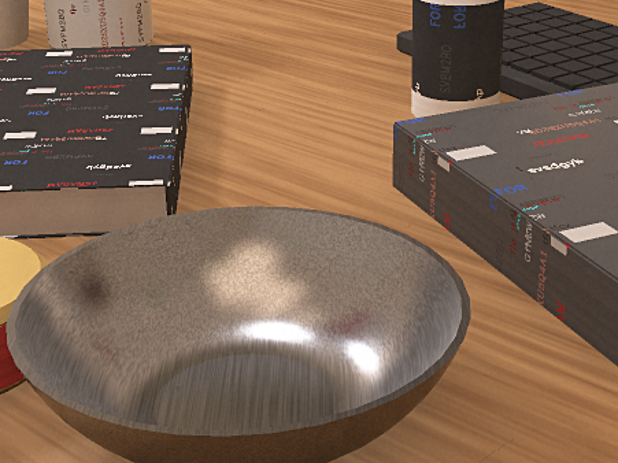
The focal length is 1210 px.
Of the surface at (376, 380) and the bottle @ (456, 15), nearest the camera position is the surface at (376, 380).
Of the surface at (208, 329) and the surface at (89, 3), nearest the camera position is the surface at (208, 329).
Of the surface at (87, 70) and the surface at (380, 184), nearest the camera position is the surface at (380, 184).
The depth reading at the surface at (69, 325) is 45 cm.
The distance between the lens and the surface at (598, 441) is 42 cm.
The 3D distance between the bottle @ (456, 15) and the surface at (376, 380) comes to 29 cm.
